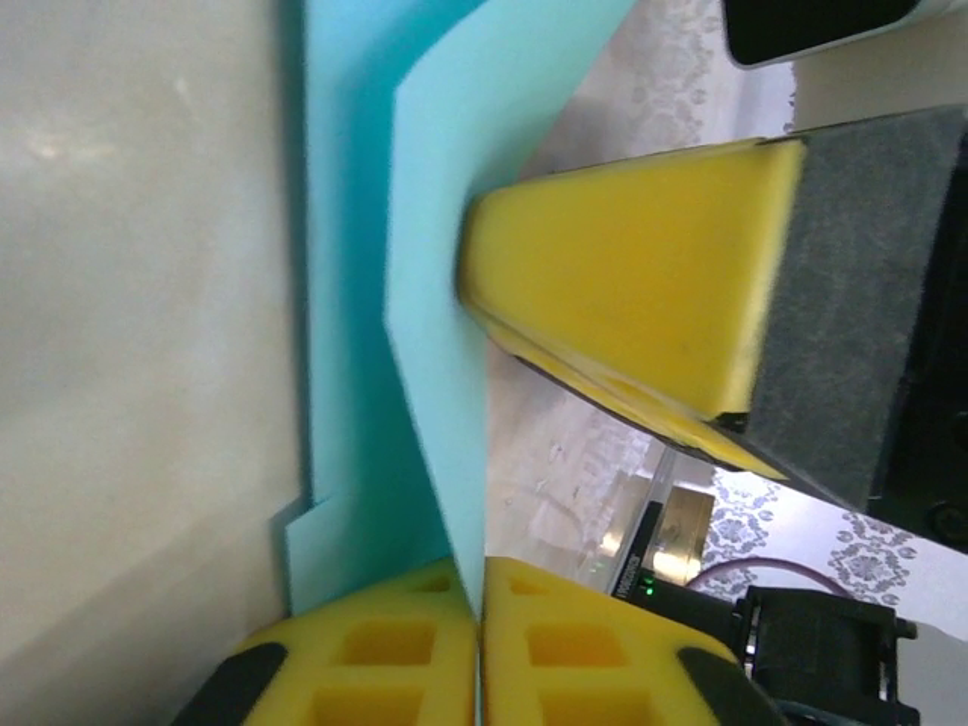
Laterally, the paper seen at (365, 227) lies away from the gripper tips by 0.013 meters left.
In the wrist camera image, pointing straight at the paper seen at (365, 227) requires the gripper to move up.
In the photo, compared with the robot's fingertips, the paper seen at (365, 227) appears higher.
